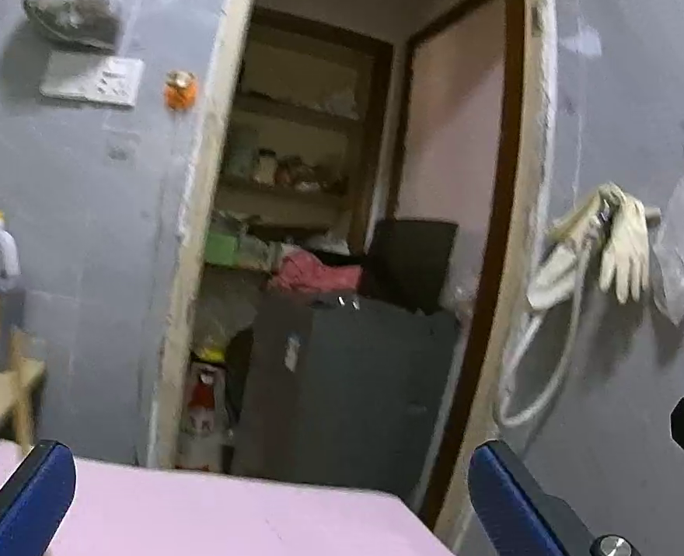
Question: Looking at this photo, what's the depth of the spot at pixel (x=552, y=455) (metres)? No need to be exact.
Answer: 0.97 metres.

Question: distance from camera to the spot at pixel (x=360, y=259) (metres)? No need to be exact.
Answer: 2.00 metres.

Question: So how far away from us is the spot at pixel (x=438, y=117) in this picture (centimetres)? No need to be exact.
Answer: 180 centimetres.

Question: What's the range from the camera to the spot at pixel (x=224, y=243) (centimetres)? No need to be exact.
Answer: 194 centimetres.

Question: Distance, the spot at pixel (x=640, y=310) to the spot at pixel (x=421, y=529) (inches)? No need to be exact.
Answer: 26 inches.

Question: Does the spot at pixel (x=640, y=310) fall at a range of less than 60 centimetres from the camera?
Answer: No.

